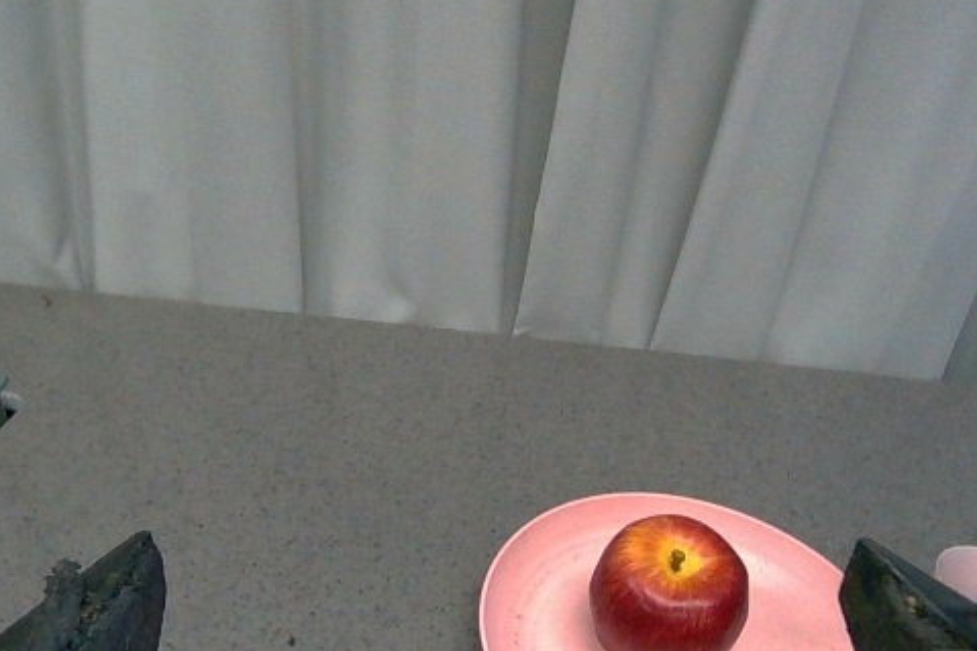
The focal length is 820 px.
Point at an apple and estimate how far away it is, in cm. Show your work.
Pixel: (670, 584)
Endpoints: (602, 553), (734, 642)
Apparent size = sqrt((734 - 602)^2 + (642 - 553)^2) = 159 px
Real size: about 7.5 cm
Depth = focal length * real size / apparent size = 820 * 7.5 / 159 = 38.7 cm
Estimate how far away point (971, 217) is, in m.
0.655
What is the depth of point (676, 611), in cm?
39.1
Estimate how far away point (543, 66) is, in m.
0.649
